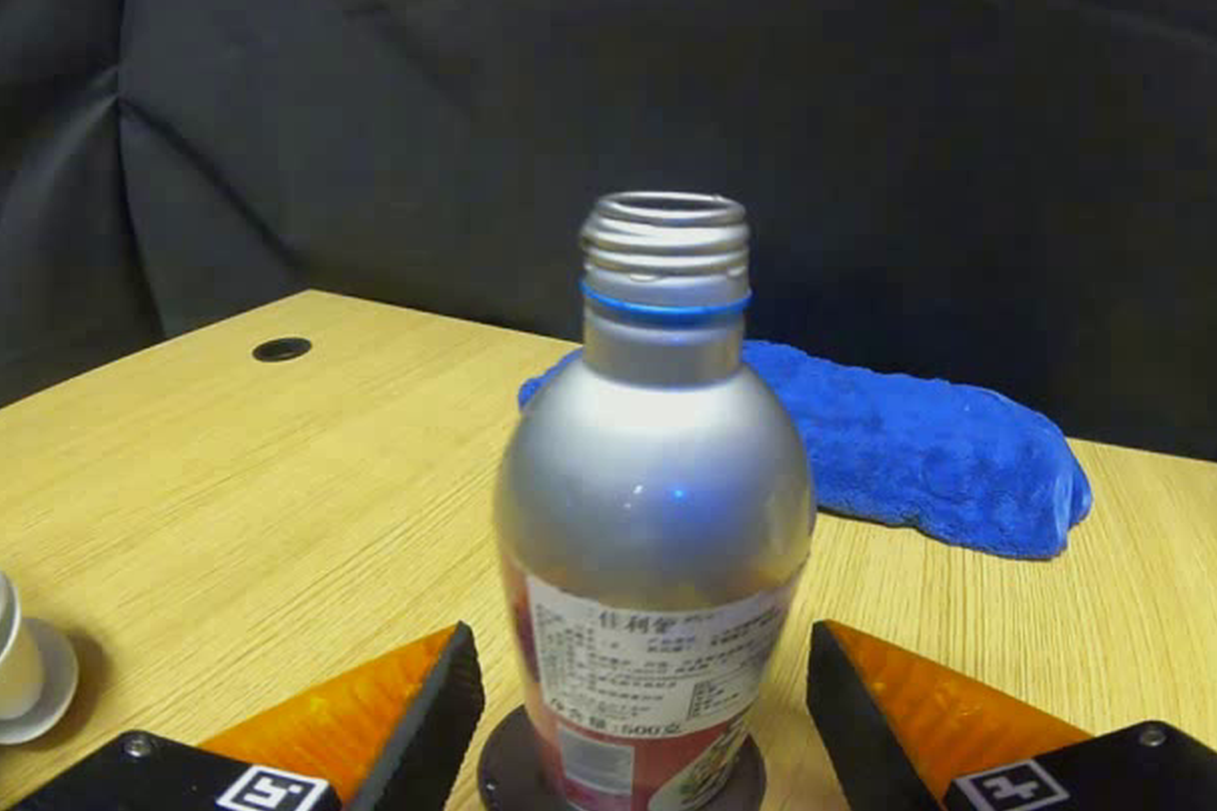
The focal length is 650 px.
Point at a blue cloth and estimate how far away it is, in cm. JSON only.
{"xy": [937, 459], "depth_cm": 32.2}
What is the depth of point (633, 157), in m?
0.43
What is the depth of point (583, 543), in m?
0.10
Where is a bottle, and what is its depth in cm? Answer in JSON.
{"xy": [653, 473], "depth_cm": 9.4}
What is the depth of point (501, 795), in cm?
15.7
